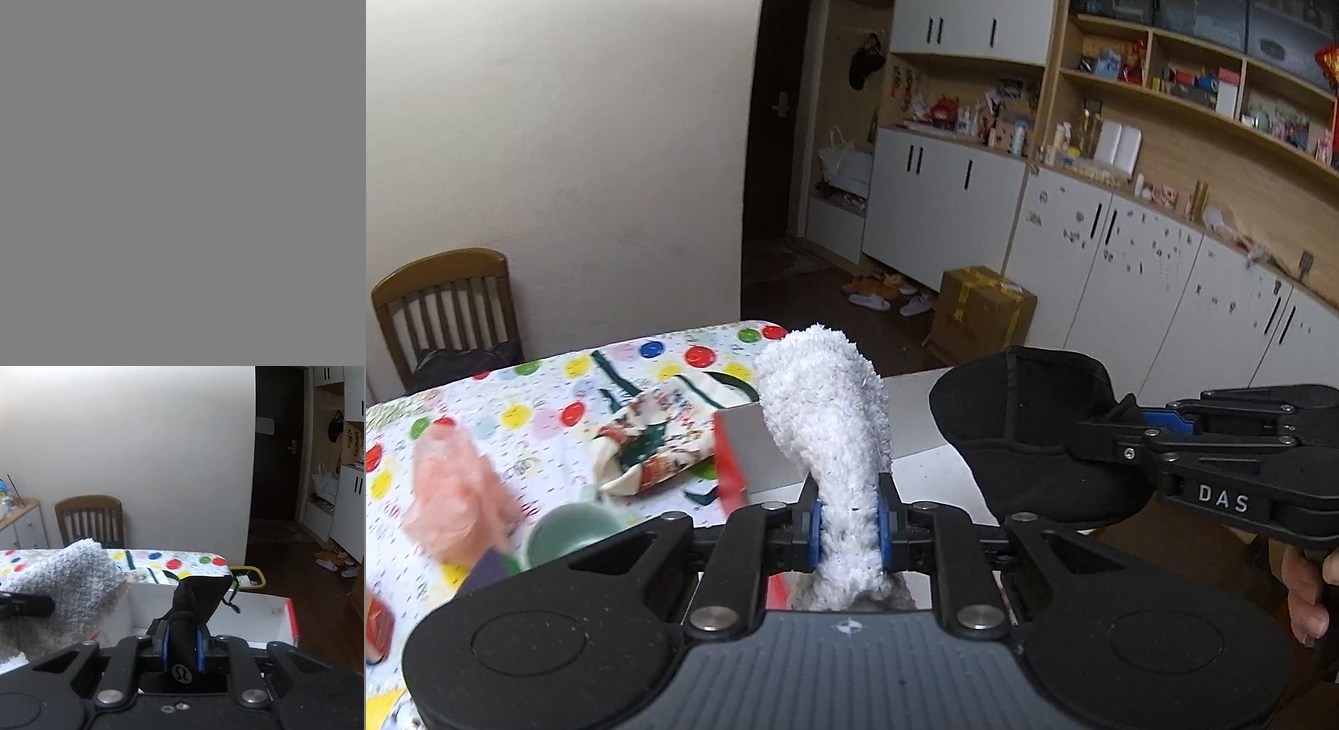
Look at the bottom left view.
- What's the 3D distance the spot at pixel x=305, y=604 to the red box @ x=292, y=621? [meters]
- about 1.48 m
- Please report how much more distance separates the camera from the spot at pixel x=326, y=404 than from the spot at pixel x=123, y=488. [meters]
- about 0.86 m
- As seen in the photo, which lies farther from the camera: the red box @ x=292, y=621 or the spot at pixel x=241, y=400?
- the spot at pixel x=241, y=400
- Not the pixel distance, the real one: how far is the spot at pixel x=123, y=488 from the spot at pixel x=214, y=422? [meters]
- about 0.59 m
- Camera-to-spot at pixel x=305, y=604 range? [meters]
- about 1.55 m
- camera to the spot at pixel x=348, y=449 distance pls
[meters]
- about 1.82 m
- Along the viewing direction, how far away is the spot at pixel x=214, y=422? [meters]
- about 1.14 m
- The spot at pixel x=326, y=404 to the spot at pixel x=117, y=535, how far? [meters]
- about 2.74 m
